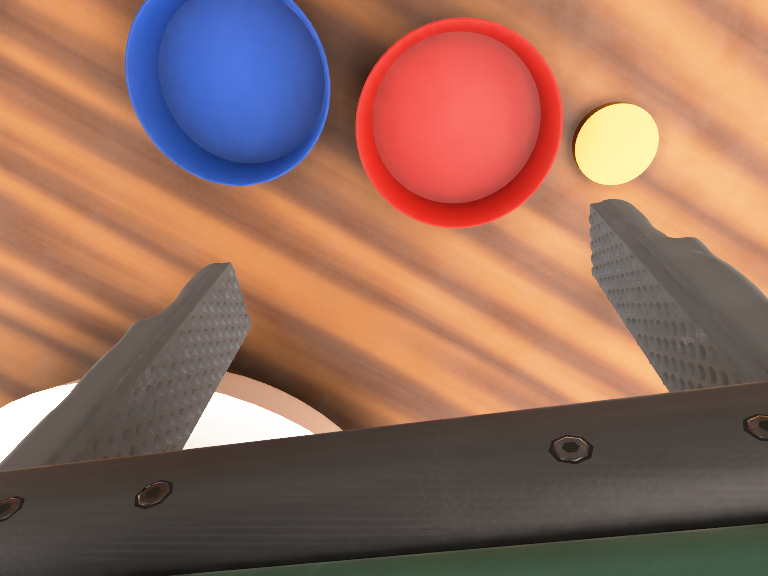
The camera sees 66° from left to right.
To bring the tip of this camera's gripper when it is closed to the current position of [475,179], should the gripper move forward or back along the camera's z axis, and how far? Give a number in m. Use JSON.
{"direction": "forward", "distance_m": 0.148}

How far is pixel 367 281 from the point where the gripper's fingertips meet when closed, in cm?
19.0

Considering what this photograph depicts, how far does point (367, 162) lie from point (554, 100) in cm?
9.9

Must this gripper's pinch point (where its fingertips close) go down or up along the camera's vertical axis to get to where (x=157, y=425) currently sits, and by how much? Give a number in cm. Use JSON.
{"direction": "down", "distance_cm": 3.7}

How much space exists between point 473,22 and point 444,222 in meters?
0.100

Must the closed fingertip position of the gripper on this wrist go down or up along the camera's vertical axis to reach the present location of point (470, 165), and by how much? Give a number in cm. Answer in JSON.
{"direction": "up", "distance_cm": 6.2}

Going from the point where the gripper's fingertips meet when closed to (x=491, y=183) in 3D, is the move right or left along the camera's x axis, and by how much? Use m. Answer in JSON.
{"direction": "right", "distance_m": 0.053}

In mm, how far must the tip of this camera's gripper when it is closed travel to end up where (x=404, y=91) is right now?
164

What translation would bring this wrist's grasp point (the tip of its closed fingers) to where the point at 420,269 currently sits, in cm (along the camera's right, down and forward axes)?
(1.5, -0.5, 18.3)

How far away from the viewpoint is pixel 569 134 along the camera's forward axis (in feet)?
1.078

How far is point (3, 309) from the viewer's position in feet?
1.314

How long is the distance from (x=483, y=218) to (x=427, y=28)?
100 millimetres

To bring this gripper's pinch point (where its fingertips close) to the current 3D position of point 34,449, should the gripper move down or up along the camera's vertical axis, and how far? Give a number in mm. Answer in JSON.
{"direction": "down", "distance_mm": 35}

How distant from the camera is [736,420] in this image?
6.5cm

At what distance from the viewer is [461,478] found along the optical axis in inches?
2.57

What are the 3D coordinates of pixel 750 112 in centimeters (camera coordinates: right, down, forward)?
(19.7, -9.4, 31.8)

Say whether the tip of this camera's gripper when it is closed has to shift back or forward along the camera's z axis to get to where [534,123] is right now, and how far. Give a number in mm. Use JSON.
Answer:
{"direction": "forward", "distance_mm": 133}

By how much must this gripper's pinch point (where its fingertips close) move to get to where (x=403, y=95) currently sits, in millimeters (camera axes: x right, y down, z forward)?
(2, -97, 131)

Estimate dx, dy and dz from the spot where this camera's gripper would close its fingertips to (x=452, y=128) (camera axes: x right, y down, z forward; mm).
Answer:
(29, -81, 137)

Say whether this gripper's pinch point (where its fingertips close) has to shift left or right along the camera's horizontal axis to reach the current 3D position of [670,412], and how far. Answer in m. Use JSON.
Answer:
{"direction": "right", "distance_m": 0.025}
